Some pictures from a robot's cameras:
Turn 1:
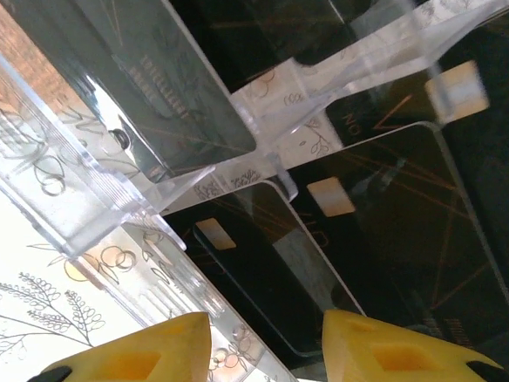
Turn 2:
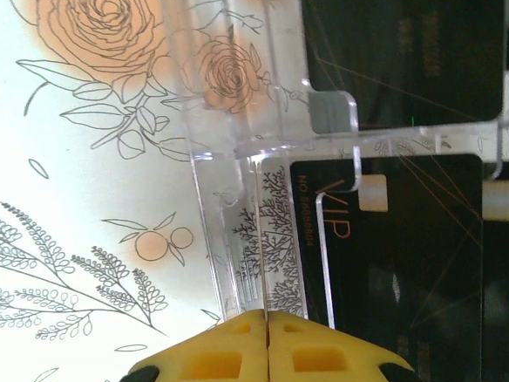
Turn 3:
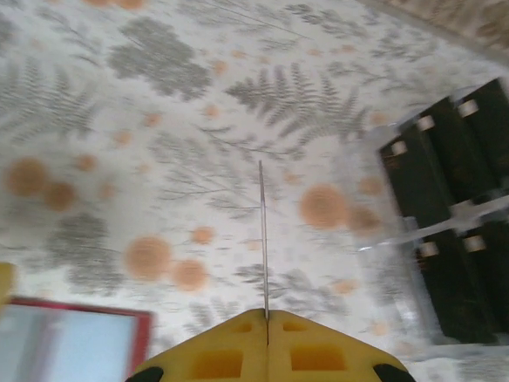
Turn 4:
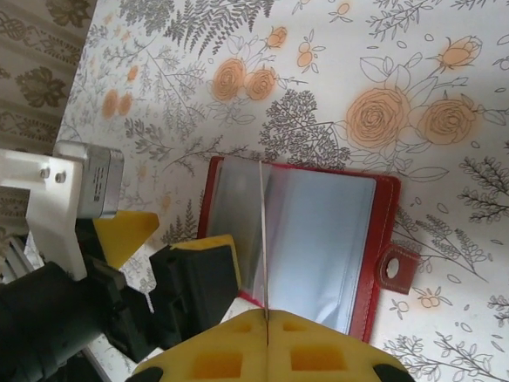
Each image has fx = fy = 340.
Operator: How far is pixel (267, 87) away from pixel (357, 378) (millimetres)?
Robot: 246
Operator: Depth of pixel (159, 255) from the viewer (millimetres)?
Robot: 200
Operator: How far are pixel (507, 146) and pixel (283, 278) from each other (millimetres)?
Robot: 151
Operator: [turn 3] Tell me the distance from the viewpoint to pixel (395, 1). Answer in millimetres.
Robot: 437
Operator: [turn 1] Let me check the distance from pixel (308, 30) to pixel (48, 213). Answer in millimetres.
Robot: 105
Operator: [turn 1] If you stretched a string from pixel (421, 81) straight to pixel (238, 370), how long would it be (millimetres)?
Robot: 143
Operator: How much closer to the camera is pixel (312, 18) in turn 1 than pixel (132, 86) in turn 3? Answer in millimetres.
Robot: 308
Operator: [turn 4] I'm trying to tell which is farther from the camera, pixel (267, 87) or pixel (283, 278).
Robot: pixel (267, 87)
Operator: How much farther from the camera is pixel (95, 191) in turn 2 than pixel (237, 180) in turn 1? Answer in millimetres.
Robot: 31
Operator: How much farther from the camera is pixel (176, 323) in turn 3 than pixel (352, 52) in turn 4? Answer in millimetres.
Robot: 64
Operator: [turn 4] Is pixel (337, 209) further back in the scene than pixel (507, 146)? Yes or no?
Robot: yes
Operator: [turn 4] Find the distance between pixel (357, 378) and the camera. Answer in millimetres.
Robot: 58
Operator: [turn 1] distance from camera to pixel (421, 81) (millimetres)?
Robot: 68
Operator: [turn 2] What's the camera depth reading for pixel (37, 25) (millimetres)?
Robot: 100
